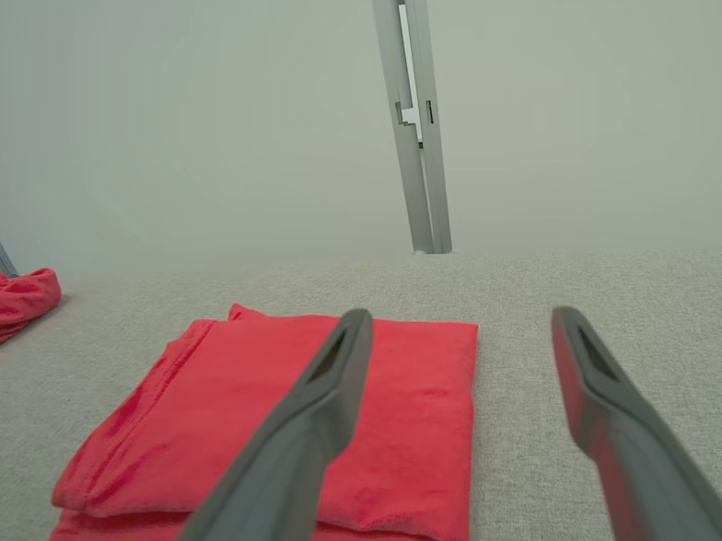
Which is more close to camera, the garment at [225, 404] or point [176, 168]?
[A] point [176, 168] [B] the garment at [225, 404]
B
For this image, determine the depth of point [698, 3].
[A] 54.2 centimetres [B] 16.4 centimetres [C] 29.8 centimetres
A
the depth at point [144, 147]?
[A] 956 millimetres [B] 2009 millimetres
A
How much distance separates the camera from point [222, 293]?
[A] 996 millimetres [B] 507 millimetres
B
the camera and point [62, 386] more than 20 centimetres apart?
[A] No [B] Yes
B
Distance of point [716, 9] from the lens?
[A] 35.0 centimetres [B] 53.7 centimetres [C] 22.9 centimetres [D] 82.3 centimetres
B
